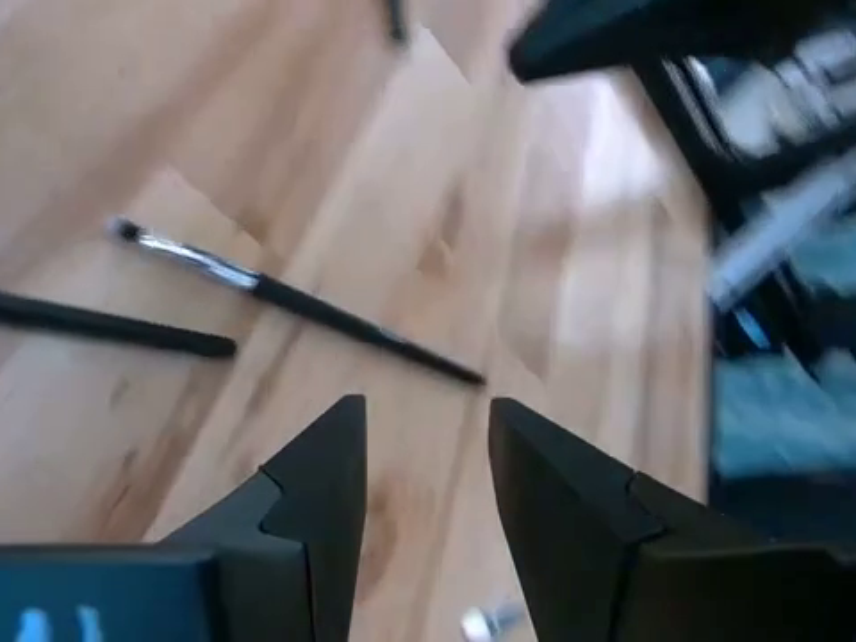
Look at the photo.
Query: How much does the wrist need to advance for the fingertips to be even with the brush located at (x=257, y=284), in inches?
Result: I'd say 2 inches.
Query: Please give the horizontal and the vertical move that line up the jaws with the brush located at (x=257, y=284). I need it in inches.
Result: Correction is 2 inches to the left and 1 inch up.
